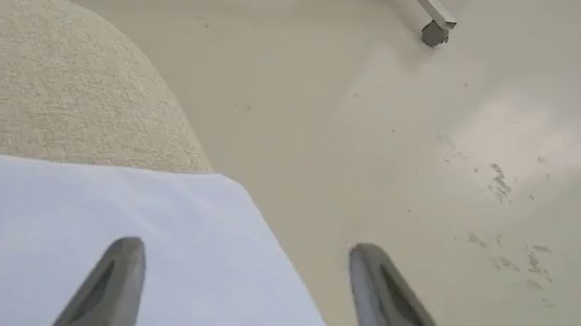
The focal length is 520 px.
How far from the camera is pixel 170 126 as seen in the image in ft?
0.854

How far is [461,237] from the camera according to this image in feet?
2.657

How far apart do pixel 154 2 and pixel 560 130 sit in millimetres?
881

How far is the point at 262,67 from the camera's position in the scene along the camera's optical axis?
894mm

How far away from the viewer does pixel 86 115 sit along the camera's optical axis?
23.1 centimetres

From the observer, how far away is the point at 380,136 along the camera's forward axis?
2.949ft

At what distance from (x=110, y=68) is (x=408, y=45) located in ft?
3.225

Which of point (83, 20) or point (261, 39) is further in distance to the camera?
point (261, 39)

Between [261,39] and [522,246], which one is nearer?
[522,246]

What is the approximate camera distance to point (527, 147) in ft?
3.530

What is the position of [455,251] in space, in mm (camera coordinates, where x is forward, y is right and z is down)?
(784, 237, 130)

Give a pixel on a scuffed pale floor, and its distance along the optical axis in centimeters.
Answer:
[498, 230], 85.8 centimeters

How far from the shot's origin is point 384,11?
1.226 m

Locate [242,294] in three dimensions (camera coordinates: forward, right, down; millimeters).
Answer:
(203, -19, 52)

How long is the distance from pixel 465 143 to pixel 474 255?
26.6 centimetres

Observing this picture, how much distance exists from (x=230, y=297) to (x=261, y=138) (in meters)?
0.582

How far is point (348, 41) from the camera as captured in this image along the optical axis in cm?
107.2

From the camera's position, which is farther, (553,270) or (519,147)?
(519,147)
